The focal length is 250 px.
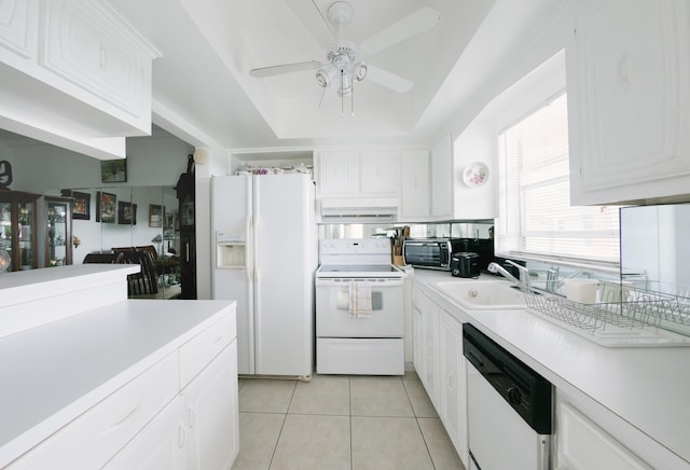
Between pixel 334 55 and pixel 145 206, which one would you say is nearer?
pixel 334 55

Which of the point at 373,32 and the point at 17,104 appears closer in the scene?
the point at 17,104

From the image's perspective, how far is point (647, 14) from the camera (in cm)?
72

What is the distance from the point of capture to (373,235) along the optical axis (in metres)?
2.87

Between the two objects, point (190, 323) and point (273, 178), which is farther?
point (273, 178)

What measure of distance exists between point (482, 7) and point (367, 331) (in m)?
2.24

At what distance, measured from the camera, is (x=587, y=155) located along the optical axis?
3.04 ft

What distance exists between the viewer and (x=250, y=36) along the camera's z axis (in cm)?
174

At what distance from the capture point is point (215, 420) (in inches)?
45.8

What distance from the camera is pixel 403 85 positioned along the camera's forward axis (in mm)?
1546

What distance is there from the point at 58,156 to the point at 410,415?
3990mm

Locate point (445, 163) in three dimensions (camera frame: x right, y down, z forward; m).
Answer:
(0.92, -0.65, 2.29)

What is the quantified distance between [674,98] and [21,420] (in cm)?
169

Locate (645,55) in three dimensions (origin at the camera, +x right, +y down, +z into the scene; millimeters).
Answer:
(864, -516, 722)

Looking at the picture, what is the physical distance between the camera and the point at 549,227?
5.53 feet

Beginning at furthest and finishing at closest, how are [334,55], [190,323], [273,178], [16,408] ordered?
[273,178] > [334,55] > [190,323] > [16,408]

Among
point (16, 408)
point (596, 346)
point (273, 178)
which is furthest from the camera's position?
point (273, 178)

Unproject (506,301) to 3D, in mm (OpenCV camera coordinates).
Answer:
(1092, 449, 1699)

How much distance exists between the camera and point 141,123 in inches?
47.6

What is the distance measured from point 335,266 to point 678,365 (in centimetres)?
228

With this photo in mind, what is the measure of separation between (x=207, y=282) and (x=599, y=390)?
2.62 m

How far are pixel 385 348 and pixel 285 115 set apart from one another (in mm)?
2446

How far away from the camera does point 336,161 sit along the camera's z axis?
2725mm
